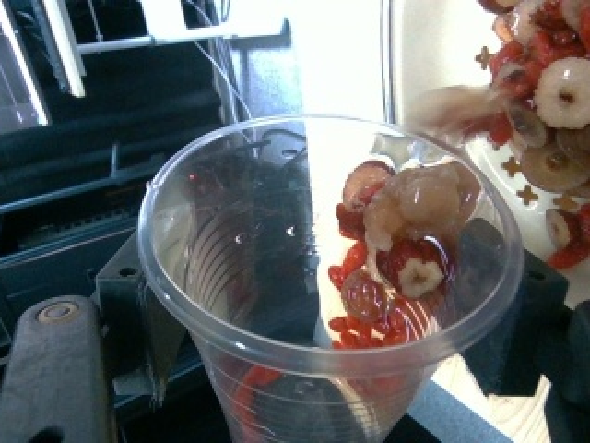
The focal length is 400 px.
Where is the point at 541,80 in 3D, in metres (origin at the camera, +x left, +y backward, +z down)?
(-0.059, -0.098, -0.034)

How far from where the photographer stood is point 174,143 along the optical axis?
2.083m

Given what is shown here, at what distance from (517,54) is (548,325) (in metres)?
0.082

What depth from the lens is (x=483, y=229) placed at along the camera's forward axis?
8.6cm

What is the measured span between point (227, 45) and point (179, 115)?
430 millimetres

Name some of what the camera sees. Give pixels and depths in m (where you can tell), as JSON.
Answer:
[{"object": "mix", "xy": [585, 91], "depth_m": 0.091}, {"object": "clear plastic cup", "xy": [327, 277]}]

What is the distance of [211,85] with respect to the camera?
2.101 meters

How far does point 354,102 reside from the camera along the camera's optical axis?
1.190 feet

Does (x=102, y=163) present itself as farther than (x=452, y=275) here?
Yes

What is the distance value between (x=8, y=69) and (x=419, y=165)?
5.561ft

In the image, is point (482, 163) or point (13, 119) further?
point (13, 119)

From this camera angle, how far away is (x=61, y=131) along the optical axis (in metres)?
1.787

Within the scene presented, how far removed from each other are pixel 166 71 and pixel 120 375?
2.117 meters

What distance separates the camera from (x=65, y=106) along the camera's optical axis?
1.762 m

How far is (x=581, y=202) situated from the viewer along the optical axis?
13.1 cm

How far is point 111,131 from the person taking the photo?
6.235 ft

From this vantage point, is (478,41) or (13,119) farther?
(13,119)

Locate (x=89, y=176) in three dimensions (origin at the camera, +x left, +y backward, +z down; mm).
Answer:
(1006, -1905, -221)
